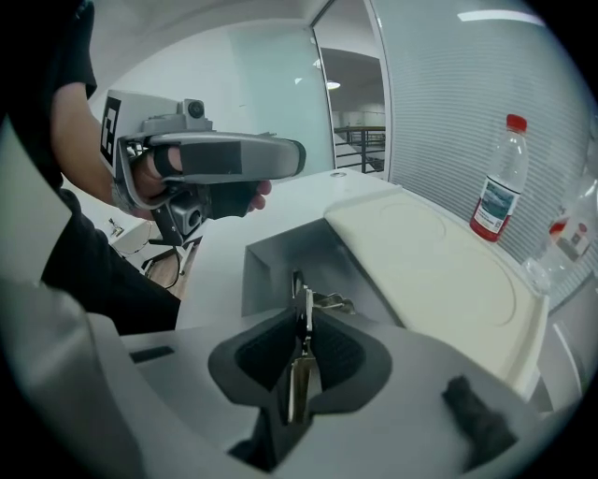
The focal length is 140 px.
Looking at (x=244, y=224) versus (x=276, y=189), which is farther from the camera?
(x=276, y=189)

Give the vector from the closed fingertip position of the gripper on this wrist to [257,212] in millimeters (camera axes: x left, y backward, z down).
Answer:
(131, -319, -137)

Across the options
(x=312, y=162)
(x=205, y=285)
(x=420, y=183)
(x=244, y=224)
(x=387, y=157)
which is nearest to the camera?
(x=205, y=285)

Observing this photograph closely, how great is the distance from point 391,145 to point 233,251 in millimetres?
1197

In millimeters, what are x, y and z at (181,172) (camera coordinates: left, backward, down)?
(85, -77, -48)

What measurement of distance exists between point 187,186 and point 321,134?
6.043 feet

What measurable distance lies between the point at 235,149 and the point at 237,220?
1.238 ft

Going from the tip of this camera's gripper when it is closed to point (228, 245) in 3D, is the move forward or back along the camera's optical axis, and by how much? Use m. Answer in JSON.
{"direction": "forward", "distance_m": 0.212}

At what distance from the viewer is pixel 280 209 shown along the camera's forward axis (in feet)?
1.35

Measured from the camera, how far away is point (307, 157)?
1576mm

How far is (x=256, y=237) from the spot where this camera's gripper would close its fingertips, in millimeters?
247

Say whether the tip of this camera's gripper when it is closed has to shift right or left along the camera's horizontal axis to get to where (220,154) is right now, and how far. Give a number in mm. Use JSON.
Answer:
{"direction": "left", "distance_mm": 42}

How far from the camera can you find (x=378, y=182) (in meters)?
0.42

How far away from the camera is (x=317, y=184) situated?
1.650ft

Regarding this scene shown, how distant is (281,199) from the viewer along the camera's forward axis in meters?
0.46

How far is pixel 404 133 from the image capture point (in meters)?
0.68

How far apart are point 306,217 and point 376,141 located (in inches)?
107.27

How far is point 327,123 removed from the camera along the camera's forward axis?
1394 millimetres

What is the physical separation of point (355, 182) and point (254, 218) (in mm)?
357

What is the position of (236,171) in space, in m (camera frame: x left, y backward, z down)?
(0.040, -0.078, -0.042)

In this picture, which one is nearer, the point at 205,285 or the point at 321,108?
the point at 205,285

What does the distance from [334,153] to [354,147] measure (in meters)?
0.69

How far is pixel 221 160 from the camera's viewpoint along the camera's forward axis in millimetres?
72

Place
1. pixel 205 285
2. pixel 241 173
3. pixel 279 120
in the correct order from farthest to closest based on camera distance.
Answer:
pixel 279 120 → pixel 205 285 → pixel 241 173

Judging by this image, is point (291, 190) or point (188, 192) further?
point (291, 190)

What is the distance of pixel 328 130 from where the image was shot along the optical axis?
4.726 feet

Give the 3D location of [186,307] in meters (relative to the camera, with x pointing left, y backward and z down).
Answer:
(0.210, -0.200, 0.123)
